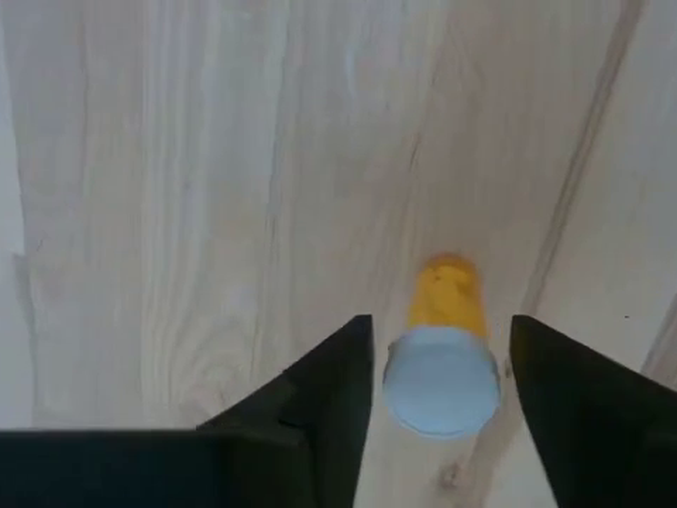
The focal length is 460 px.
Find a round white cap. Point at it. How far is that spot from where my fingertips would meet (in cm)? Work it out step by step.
Where the fingertips would meet: pixel (445, 338), depth ≈ 11.0 cm
Round white cap: pixel (442, 383), depth ≈ 10.5 cm
Ahead = object depth - fingertip depth = 10.5 - 11.0 = -0.5 cm
Right of the fingertips ≈ -0.1 cm
Down from the fingertips ≈ 1.0 cm
Distance = sqrt(ahead^2 + right^2 + down^2) = sqrt((-0.5)^2 + (-0.1)^2 + 1.0^2) = 1.1 cm
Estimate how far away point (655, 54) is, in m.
0.128
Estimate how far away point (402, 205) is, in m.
0.150
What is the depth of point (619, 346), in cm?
15.9
